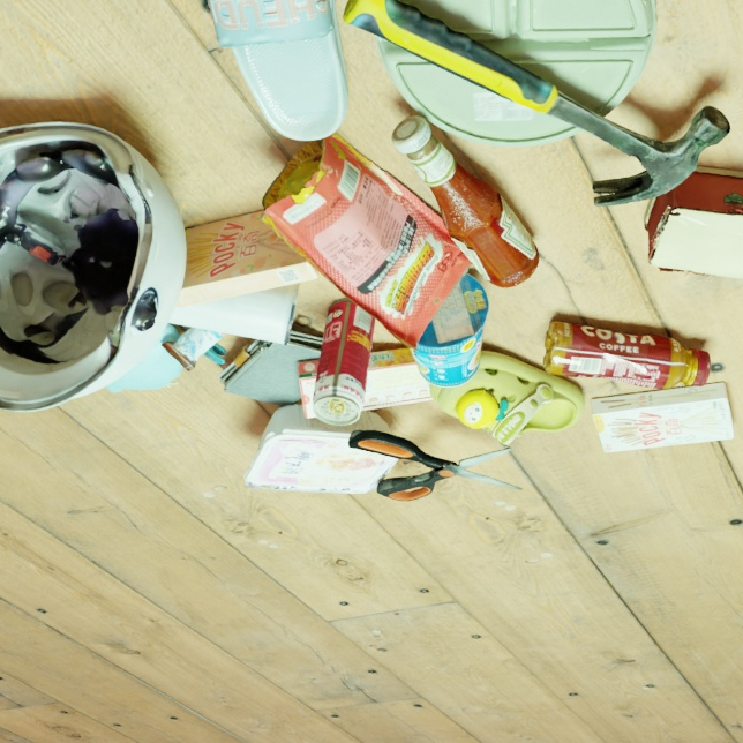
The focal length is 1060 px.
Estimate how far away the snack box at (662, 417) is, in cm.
125.1
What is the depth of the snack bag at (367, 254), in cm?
99.7
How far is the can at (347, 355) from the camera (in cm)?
111.8
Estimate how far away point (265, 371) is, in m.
1.194
